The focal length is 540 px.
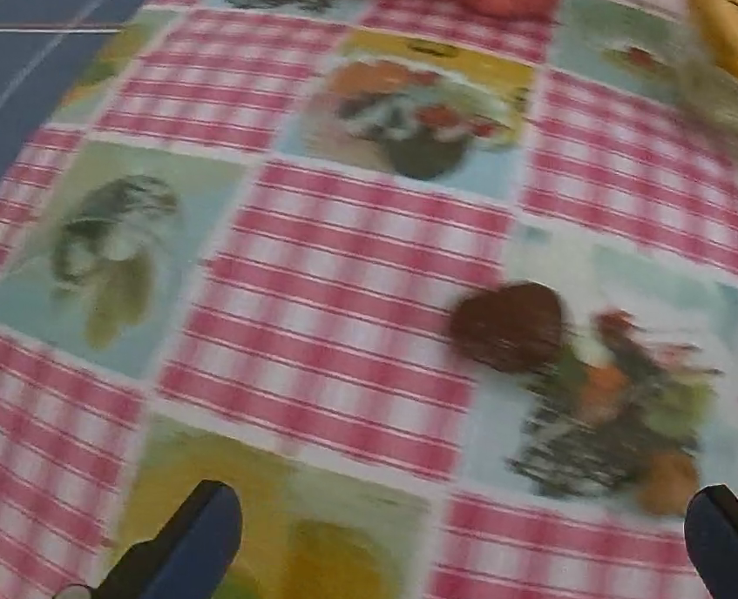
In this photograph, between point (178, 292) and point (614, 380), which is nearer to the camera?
point (614, 380)

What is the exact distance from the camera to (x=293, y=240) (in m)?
0.235

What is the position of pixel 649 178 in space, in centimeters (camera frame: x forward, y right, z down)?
(24.2, 14.1, -6.4)

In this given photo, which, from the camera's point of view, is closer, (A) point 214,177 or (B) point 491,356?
(B) point 491,356

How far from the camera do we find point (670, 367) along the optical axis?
0.200 metres

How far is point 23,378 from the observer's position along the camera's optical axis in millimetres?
208

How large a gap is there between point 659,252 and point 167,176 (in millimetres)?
244

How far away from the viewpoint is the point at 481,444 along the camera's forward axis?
0.625 ft

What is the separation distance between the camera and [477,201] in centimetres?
23.8

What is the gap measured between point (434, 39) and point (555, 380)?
0.728 feet

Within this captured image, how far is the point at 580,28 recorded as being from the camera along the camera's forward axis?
1.046 feet

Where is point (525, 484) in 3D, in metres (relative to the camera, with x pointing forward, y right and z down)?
(0.182, 0.056, 0.068)

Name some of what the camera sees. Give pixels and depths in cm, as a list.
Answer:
- small brown fruit (667,481): 17.7 cm
- dark round fruit (510,325): 18.6 cm

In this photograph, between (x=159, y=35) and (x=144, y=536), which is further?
(x=159, y=35)

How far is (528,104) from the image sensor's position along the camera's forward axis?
10.63 inches

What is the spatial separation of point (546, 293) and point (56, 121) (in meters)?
0.308

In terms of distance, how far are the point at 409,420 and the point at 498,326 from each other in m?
0.048

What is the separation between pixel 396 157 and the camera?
252mm
